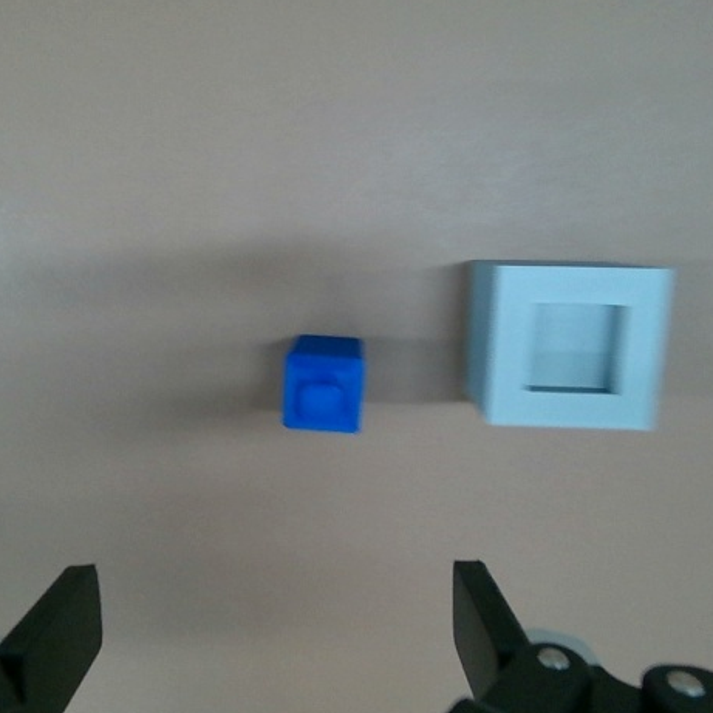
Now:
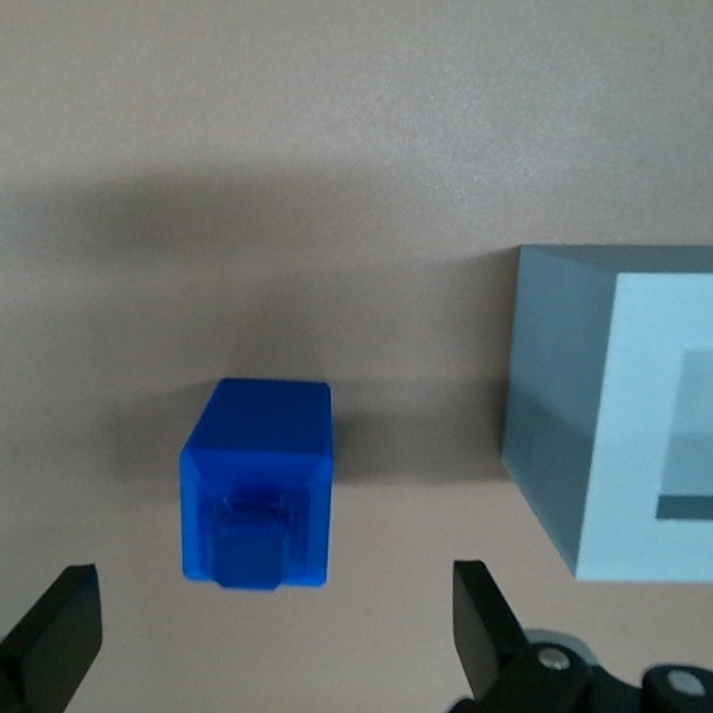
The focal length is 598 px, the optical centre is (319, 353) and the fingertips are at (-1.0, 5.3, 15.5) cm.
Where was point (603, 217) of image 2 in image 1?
[519, 244]
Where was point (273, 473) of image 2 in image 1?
[333, 367]
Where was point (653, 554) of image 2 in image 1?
[529, 410]
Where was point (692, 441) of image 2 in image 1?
[546, 356]
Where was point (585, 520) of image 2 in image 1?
[491, 393]
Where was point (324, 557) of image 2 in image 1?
[358, 414]
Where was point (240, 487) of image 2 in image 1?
[315, 374]
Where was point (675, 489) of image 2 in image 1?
[539, 382]
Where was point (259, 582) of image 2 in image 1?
[325, 418]
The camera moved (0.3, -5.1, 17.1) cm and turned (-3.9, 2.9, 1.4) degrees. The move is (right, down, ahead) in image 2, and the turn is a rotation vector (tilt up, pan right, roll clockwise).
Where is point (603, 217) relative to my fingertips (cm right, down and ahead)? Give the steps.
Match in image 1: (519, 244)
Lens distortion: small
Without the rotation = (519, 244) rotated by (3.9, -2.9, -1.4) degrees = (485, 199)
Shift in x = 485 − 603 = -118 px
Pixels from centre = 485 − 319 = 166 px
Depth = (focal length × move right − pixels from centre × move ahead) ÷ shift = (598 × 0.3 − 166 × 17.1) ÷ (-118) = (179.4 − 2838.6) ÷ (-118) = -2659.2 ÷ (-118) = 22.5 cm
Right of the camera = (x − centre x) × depth ÷ focal length = (603 − 319) × 22.5 ÷ 598 = 10.7 cm
Down from the camera = (y − centre y) × depth ÷ focal length = (217 − 353) × 22.5 ÷ 598 = -5.1 cm
Offset = (right, down, depth) − fingertips = (10.7, -5.1, 22.5) − (-1.0, 5.3, 15.5) = (11.7, -10.4, 7.0) cm
Between the fingers? no
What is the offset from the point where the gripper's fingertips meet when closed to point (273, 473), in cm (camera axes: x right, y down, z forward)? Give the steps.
Match in image 1: (333, 367)
Lens distortion: small
Without the rotation = (333, 367) rotated by (3.9, -2.9, -1.4) degrees = (303, 326)
Shift in y = 326 − 473 = -147 px
Pixels from centre = 326 − 353 = -27 px
Depth = (focal length × move down − pixels from centre × move ahead) ÷ shift = (598 × (-5.1) − (-27) × 17.1) ÷ (-147) = (-3049.8 − (-461.7)) ÷ (-147) = -2588.1 ÷ (-147) = 17.6 cm
Right of the camera = (x − centre x) × depth ÷ focal length = (273 − 319) × 17.6 ÷ 598 = -1.4 cm
Down from the camera = (y − centre y) × depth ÷ focal length = (473 − 353) × 17.6 ÷ 598 = 3.5 cm
Offset = (right, down, depth) − fingertips = (-1.4, 3.5, 17.6) − (-1.0, 5.3, 15.5) = (-0.4, -1.8, 2.1) cm
Between the fingers? no
